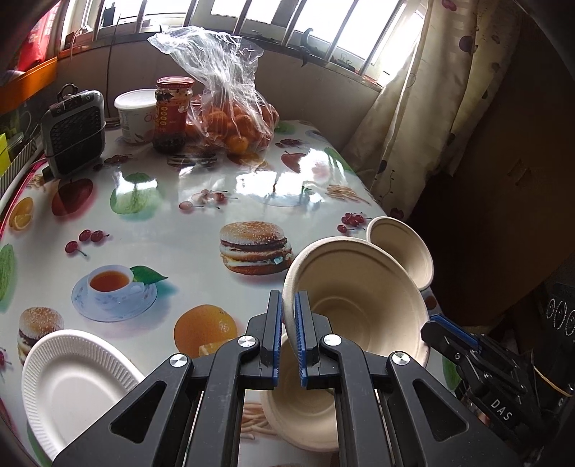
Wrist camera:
In the depth comparison of the red-lidded jar located at (172,111) and the table located at (172,259), the closer one is the table.
The distance of the beige paper bowl located at (359,305) from the curtain located at (424,119) is about 52.5 cm.
From the lens, point (373,260) is about 17.8 cm away.
Comparing the beige paper bowl located at (359,305) and the white tub located at (132,115), the more distant object is the white tub.
From the camera's viewpoint, the farther of point (130,387) and the curtain located at (424,119) is the curtain located at (424,119).
Measured from the camera, point (282,193) is 36.3 cm away.
